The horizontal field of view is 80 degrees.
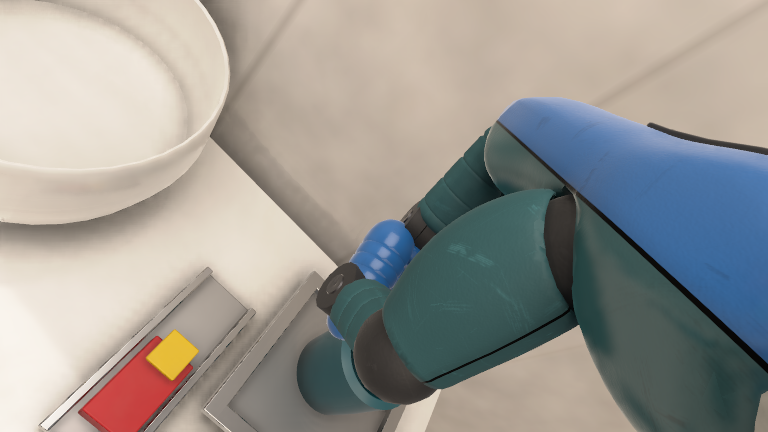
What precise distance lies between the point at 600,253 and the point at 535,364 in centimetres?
73.4

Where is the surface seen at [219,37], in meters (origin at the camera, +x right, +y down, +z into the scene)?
(-0.197, -0.214, 0.549)

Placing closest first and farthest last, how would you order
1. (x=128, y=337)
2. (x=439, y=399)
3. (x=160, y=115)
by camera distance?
(x=128, y=337) < (x=160, y=115) < (x=439, y=399)

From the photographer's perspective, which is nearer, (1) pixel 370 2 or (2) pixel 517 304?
(2) pixel 517 304

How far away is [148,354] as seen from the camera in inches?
18.38

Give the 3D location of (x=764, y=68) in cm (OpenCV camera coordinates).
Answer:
(32.5, -12.6, 39.2)

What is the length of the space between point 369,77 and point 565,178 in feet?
1.64

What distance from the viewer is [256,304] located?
1.997ft

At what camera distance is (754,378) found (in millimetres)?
49

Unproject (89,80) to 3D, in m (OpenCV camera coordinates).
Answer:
(-0.351, -0.162, 0.547)

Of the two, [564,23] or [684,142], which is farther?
[564,23]

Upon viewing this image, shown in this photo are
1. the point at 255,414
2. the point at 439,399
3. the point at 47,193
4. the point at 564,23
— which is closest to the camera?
the point at 47,193

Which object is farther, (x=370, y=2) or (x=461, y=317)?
(x=370, y=2)

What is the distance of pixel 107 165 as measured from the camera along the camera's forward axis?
520 millimetres

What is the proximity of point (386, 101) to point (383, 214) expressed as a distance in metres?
0.18

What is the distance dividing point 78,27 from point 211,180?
24.0 centimetres

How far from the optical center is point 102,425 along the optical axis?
42.1 cm

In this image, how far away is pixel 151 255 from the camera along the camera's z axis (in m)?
0.55

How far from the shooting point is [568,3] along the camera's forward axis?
0.42 meters

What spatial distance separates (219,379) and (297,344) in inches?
4.14

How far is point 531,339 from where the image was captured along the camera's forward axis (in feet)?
0.28

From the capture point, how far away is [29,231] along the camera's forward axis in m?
0.48

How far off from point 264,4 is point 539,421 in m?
0.80
